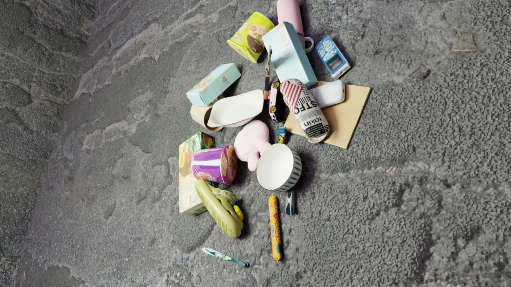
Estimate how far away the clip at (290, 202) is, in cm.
85.6
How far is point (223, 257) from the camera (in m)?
0.956
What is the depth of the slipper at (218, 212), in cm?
96.8
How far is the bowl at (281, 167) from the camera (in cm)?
87.7
